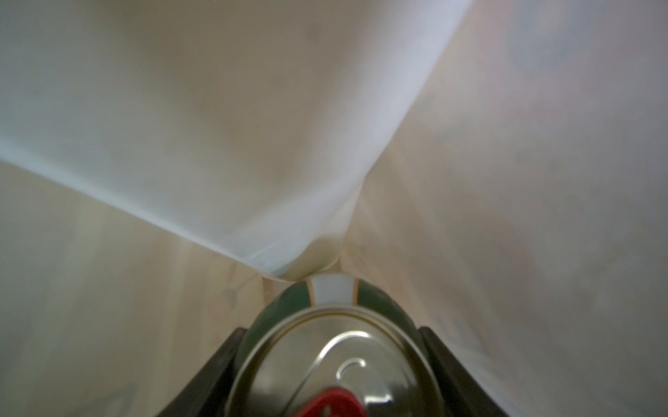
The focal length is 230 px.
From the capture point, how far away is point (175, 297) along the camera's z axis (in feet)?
0.670

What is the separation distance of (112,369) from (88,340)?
0.034 m

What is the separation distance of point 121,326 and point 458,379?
25.7 centimetres

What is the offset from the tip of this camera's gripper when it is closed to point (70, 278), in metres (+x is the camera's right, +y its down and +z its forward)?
(-0.237, 0.008, 0.117)

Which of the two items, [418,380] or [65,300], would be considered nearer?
[418,380]

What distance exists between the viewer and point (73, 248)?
0.218 m

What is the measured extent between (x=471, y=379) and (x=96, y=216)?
0.316 m

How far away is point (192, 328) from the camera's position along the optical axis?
0.196 m

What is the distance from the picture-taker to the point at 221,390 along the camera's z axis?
69 mm

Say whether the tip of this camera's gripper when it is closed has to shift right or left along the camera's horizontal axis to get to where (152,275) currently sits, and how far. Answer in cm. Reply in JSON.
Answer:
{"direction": "left", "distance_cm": 16.3}

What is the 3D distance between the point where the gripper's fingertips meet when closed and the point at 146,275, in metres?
0.206

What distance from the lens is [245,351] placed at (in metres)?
0.067

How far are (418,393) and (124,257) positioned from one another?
264 millimetres

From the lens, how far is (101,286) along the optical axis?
0.683ft

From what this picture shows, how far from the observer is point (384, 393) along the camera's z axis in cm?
6.5

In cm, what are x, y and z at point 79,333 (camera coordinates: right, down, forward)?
(-21.5, 9.9, 19.7)

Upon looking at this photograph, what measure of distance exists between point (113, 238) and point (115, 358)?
98 millimetres

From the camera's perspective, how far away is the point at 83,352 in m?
0.192

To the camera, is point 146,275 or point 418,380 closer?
point 418,380

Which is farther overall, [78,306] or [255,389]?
[78,306]

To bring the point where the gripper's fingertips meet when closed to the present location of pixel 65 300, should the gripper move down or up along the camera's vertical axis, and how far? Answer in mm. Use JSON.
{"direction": "down", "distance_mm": 25}

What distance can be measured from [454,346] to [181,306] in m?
0.236

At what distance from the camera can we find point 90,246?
21.9 centimetres

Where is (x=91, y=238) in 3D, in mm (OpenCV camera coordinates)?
(-230, 27, 221)

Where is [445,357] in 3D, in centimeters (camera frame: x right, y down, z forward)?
(3.6, 4.5, 7.5)
